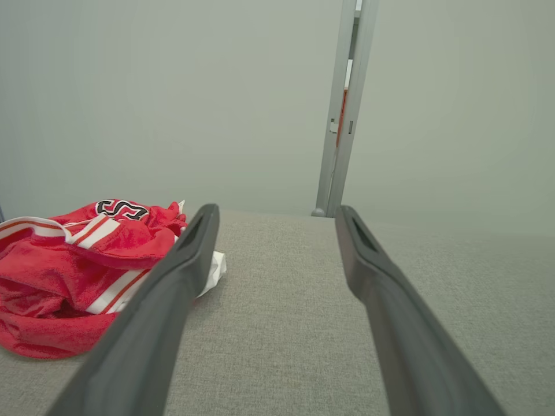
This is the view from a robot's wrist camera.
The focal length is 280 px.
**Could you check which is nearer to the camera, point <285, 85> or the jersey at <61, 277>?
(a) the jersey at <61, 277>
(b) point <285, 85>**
a

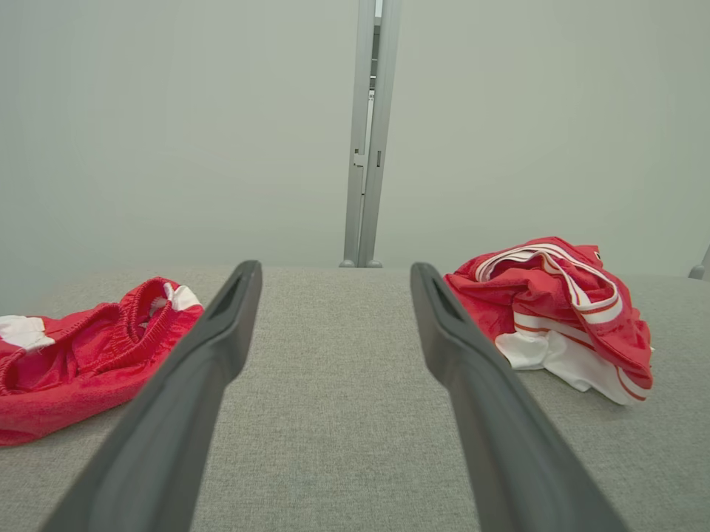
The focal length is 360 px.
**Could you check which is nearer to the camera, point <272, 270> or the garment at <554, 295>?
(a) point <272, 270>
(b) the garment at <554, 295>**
b

